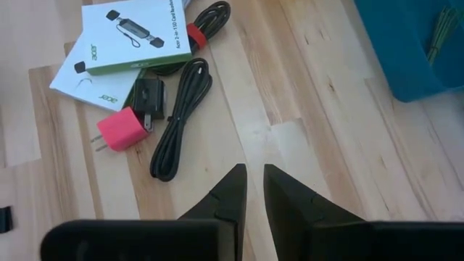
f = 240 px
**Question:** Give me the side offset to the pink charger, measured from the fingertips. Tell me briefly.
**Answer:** Roughly 127 mm left.

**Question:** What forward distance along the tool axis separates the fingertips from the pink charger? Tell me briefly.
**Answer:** Still 134 mm.

